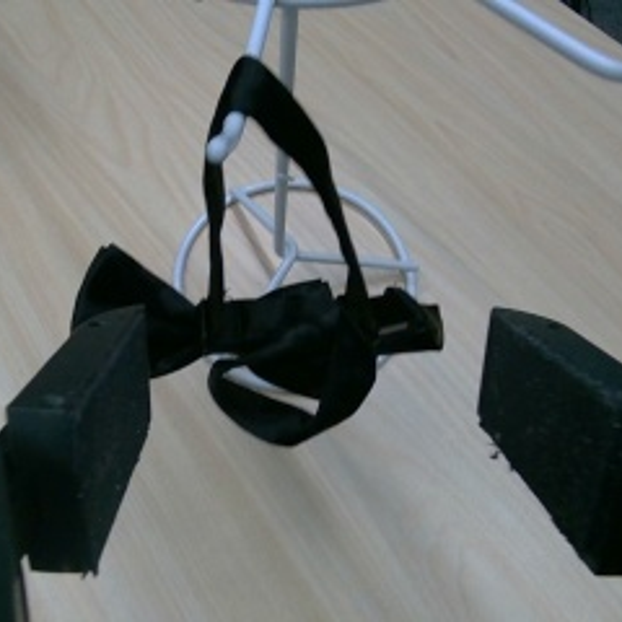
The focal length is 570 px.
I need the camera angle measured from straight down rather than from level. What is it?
27°
